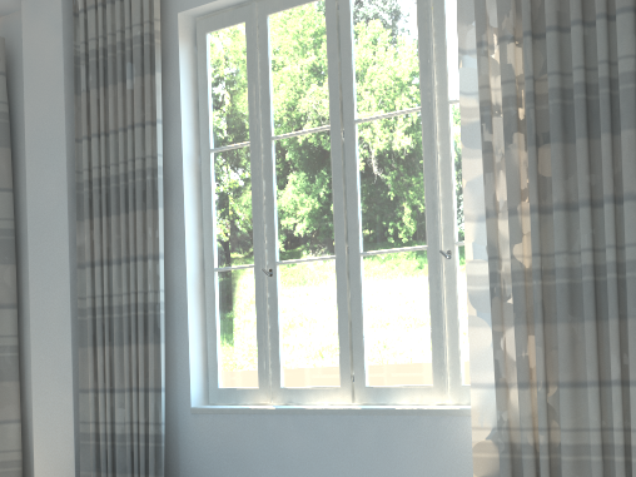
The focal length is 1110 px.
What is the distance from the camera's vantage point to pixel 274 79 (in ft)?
17.9

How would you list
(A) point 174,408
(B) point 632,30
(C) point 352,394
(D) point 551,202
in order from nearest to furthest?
1. (B) point 632,30
2. (D) point 551,202
3. (C) point 352,394
4. (A) point 174,408

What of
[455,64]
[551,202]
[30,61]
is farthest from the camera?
[30,61]

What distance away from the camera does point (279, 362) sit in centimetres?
535

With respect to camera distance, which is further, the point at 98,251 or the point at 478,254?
the point at 98,251

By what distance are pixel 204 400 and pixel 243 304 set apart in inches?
21.7

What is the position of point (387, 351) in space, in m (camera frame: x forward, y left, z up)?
(4.90, -0.31, -0.50)

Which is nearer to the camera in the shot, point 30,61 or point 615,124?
point 615,124

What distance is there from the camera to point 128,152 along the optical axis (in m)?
5.87

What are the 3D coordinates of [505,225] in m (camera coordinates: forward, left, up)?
(4.33, -0.74, 0.05)

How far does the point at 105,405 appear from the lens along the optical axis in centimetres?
593

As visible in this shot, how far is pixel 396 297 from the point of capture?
4883 millimetres

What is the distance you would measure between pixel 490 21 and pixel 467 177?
2.06 ft

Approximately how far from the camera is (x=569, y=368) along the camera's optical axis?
4.05 m

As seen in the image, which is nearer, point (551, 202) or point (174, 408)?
point (551, 202)

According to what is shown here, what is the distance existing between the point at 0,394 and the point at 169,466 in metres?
1.34

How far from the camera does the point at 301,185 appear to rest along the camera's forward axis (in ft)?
17.4

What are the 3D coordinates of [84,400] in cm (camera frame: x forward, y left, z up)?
(603, 123, -86)

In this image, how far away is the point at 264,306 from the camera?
17.8 ft

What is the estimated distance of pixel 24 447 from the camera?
259 inches

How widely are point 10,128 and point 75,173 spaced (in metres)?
0.86

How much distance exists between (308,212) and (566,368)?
1.67 metres

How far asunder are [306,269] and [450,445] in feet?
3.89
